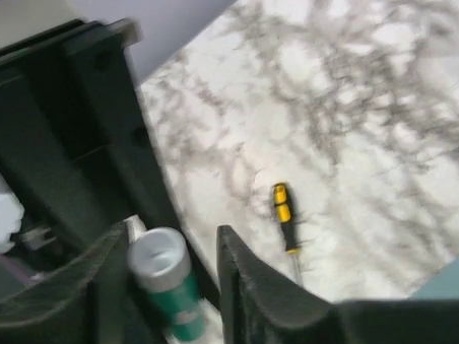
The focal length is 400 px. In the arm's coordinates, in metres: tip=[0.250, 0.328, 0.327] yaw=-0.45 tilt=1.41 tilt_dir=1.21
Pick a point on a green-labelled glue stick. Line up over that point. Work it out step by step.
Green-labelled glue stick: at (159, 260)
Spot straight below the gripper: (177, 233)
Error right in the image: about -0.002 m
Error up in the image: about -0.012 m
Image right, in the arm's axes = (cos(yaw), sin(yaw)) = (cos(-0.45), sin(-0.45)) = (0.900, -0.435)
Image up, in the arm's axes = (-sin(yaw), cos(yaw)) = (0.435, 0.900)
Move = error right * image right + error up * image up = -0.002 * (0.900, -0.435) + (-0.012) * (0.435, 0.900) = (-0.007, -0.010) m
Goal = tip + move = (0.250, 0.328) + (-0.007, -0.010) = (0.243, 0.318) m
Distance to move = sqrt((-0.007)^2 + (-0.010)^2) = 0.012 m
Already lined up (within 0.02 m)? 0.012 < 0.02, so yes
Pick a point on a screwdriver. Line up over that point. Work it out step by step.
Screwdriver: at (285, 211)
Spot straight below the gripper: (177, 233)
Error right in the image: about -0.031 m, ignoring height (the point only appears right of the landing spot because of the viewpoint)
Error up in the image: about 0.136 m
Image right, in the arm's axes = (cos(yaw), sin(yaw)) = (cos(-0.45), sin(-0.45)) = (0.900, -0.435)
Image up, in the arm's axes = (-sin(yaw), cos(yaw)) = (0.435, 0.900)
Move = error right * image right + error up * image up = -0.031 * (0.900, -0.435) + 0.136 * (0.435, 0.900) = (0.031, 0.136) m
Goal = tip + move = (0.250, 0.328) + (0.031, 0.136) = (0.281, 0.464) m
Distance to move = sqrt(0.031^2 + 0.136^2) = 0.139 m
Already lined up (within 0.02 m)? 0.139 >= 0.02, so no
